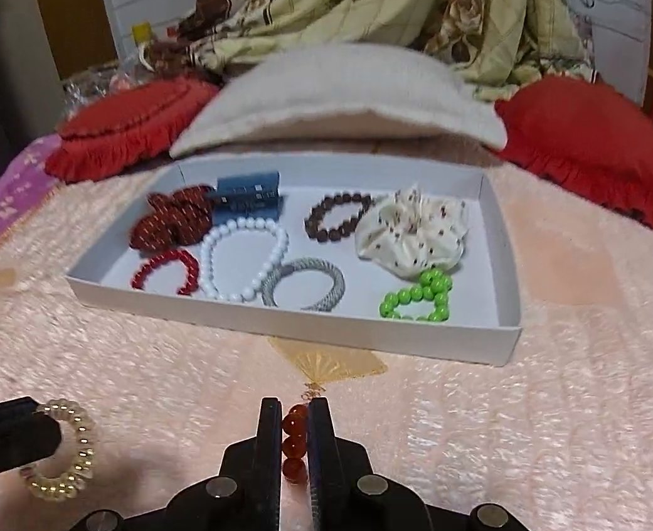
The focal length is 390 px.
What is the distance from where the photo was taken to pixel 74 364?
0.23 m

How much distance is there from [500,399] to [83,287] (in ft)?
1.02

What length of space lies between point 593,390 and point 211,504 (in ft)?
0.77

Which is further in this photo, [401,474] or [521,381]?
[521,381]

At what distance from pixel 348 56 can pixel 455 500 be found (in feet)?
1.64

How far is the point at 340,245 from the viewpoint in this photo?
31.5cm

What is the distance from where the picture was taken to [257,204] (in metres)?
0.35

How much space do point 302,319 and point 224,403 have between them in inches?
2.67

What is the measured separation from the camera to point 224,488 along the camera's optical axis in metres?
0.07

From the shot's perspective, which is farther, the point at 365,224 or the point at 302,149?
the point at 302,149

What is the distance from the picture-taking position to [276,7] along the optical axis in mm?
853

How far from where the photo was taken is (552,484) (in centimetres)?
15.3

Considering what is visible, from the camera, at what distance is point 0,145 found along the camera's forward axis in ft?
3.76

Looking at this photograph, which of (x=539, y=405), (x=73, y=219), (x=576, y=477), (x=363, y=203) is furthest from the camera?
(x=73, y=219)

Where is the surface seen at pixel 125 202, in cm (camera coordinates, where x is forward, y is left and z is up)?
(42.7, 24.4, 8.4)

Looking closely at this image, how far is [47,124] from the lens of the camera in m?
1.34

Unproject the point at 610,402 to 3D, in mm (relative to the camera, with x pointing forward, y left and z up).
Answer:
(185, -183, -78)

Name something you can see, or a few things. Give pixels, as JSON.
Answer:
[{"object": "red-orange glass bead bracelet", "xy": [295, 444]}]
